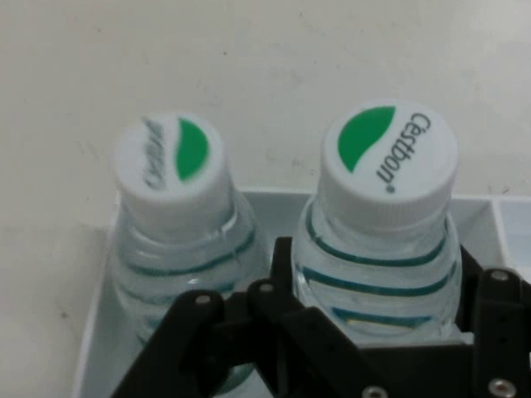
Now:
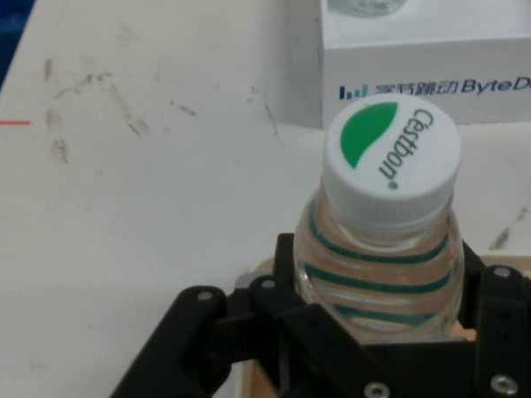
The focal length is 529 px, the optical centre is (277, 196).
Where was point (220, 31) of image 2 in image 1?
out of view
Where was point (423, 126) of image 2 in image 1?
moved
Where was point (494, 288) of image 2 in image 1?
on the gripper
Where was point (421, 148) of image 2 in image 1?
moved
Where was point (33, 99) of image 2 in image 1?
out of view
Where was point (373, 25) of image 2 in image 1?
out of view
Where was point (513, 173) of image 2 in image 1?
out of view
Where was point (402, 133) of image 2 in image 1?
moved
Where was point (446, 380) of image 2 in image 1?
on the gripper
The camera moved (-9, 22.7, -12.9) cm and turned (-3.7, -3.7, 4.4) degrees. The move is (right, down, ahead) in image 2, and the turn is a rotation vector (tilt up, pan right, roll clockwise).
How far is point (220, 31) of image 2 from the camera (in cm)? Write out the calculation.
In image 1: out of view, so can't triangulate
Depth ≈ 42.1 cm
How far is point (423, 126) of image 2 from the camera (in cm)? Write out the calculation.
In image 1: it moved, so can't triangulate
Depth ≈ 13.9 cm
